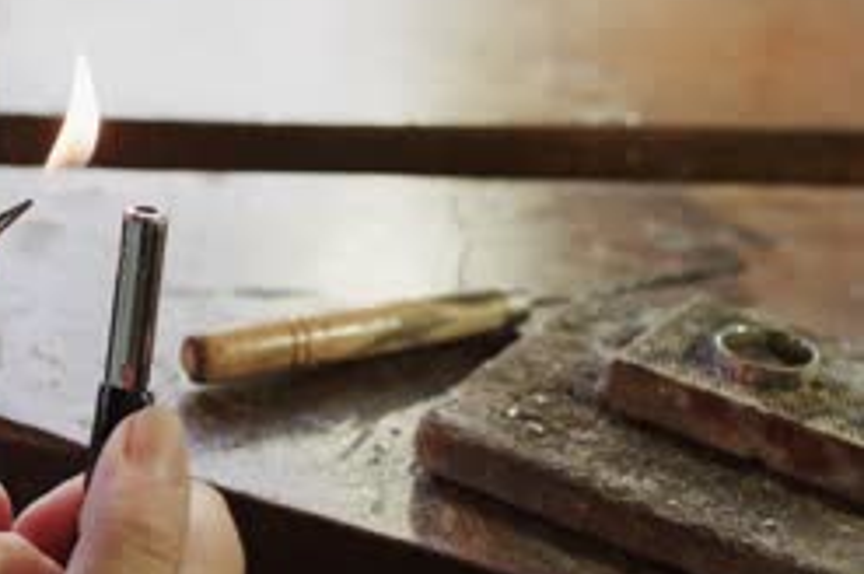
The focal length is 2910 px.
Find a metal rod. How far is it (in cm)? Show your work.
Position in the image: (131, 323)
Edges: (92, 467), (152, 208)
Size in the image = √((152 − 92)² + (467 − 208)²) = 266 px
Physical size ≈ 6.2 cm
Depth = focal length × physical size ÷ size in the image = 2910 × 6.2 ÷ 266 = 67.8 cm
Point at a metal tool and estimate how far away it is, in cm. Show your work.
Position in the image: (390, 327)
Edges: (187, 362), (739, 271)
Size in the image = √((739 − 187)² + (362 − 271)²) = 559 px
Physical size ≈ 17.1 cm
Depth = focal length × physical size ÷ size in the image = 2910 × 17.1 ÷ 559 = 89.0 cm
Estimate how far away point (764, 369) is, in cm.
83.5
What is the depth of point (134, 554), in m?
0.687
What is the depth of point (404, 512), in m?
0.828
